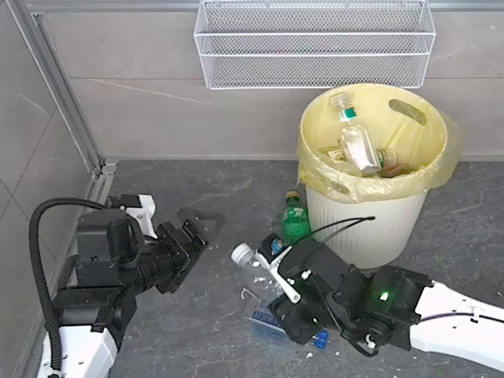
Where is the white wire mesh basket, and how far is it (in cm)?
(226, 45), 90.8 cm
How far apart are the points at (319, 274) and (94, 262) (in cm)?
26.8
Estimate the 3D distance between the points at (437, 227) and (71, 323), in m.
0.797
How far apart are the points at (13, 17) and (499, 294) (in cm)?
109.4
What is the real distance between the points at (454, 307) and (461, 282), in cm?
53.3
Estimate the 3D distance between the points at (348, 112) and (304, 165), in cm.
16.7
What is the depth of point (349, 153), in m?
0.929
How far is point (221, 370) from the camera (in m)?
0.895
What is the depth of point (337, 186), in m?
0.806
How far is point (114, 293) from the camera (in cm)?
55.3
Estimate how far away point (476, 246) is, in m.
1.072
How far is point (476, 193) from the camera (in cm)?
116.9
